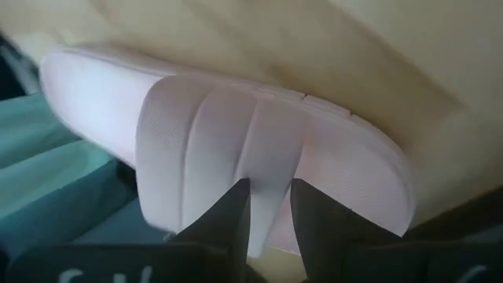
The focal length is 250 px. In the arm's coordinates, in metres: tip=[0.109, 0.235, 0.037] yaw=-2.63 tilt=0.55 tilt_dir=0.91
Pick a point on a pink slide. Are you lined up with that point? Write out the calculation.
Pink slide: at (207, 129)
Going straight down, the gripper lands at: (278, 180)
Gap right in the image: about -0.035 m
Gap up in the image: about 0.017 m
Image right, in the arm's axes = (cos(yaw), sin(yaw)) = (cos(-2.63), sin(-2.63)) = (-0.872, -0.490)
Image up, in the arm's axes = (-sin(yaw), cos(yaw)) = (0.490, -0.872)
Move = gap right * image right + gap up * image up = -0.035 * (-0.872, -0.490) + 0.017 * (0.490, -0.872) = (0.039, 0.002) m
New position = tip + move = (0.109, 0.235) + (0.039, 0.002) = (0.148, 0.237) m
Distance to move = sqrt(0.039^2 + 0.002^2) = 0.039 m
Lined up (within 0.02 m)? 0.039 >= 0.02, so no
